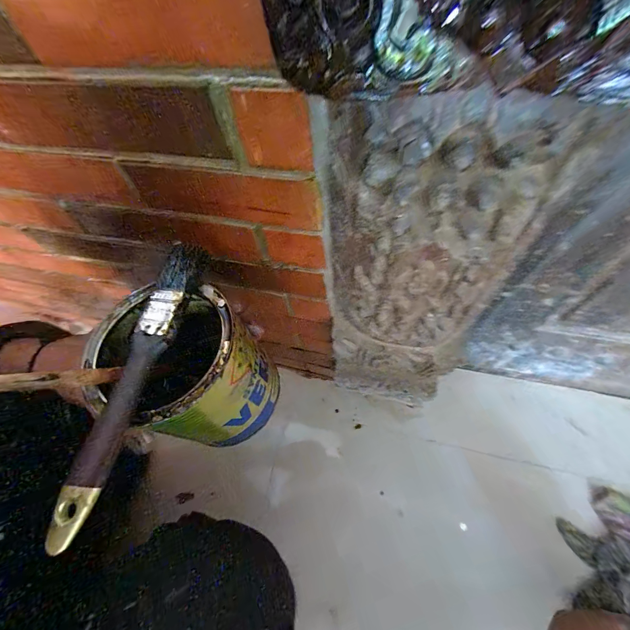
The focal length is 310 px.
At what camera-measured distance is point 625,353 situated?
0.481m

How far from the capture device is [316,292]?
1.242 ft

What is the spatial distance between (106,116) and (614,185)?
17.33 inches

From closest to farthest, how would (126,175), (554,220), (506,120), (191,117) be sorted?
(506,120) → (191,117) → (126,175) → (554,220)

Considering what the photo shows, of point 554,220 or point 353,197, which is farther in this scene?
point 554,220

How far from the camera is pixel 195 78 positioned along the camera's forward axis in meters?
0.196

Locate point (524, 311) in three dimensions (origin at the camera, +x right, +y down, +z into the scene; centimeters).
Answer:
(31.3, -0.5, 45.7)

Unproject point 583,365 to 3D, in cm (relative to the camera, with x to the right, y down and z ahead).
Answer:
(47.2, 8.9, 53.6)

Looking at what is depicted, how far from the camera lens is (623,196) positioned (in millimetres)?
285

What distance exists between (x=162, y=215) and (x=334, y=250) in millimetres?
188

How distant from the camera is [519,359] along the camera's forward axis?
569 millimetres

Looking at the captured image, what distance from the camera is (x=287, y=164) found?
22.8 centimetres

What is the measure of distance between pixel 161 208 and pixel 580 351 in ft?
2.132

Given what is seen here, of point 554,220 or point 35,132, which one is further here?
point 554,220

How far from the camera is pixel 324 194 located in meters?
0.250

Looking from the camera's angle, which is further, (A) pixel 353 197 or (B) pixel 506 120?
(A) pixel 353 197

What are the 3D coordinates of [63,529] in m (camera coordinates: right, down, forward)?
(-0.118, 0.101, 0.143)

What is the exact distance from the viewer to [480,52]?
10.2 centimetres

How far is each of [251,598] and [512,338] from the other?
0.515m

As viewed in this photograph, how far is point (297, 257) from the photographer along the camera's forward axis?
32.9 centimetres

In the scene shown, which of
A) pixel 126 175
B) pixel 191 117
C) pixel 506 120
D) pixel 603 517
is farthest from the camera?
pixel 603 517

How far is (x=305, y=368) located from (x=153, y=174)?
45.8cm

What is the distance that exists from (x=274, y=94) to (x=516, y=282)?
14.98 inches
